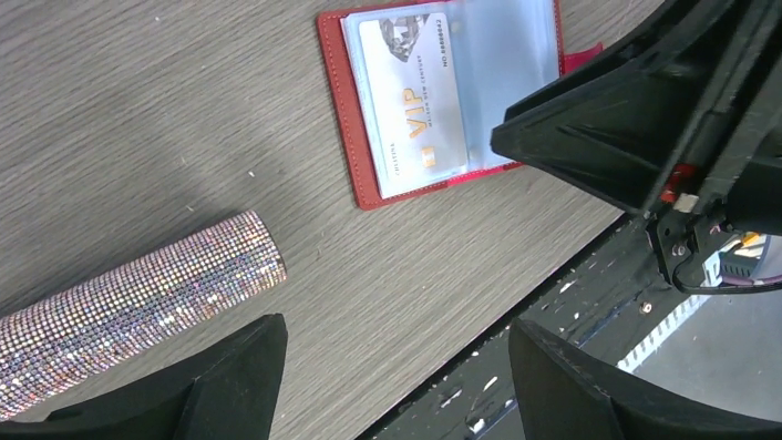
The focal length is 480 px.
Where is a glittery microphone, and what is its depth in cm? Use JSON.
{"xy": [18, 360], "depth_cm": 18.6}
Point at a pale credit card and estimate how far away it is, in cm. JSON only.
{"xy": [405, 41], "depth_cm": 25.9}
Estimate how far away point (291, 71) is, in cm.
24.3
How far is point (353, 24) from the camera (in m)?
0.246
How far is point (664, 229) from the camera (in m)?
0.383
